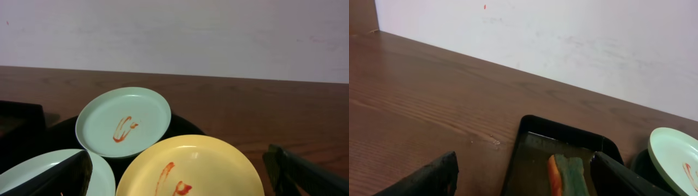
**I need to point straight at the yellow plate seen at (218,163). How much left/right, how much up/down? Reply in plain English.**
Needs 0.071 meters right and 0.135 meters down to point at the yellow plate seen at (218,163).

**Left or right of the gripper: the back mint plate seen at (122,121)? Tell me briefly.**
Left for the back mint plate seen at (122,121).

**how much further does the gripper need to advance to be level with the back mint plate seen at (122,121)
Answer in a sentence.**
That'd be 0.237 meters.

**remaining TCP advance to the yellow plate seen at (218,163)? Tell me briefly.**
Around 0.135 meters to go.

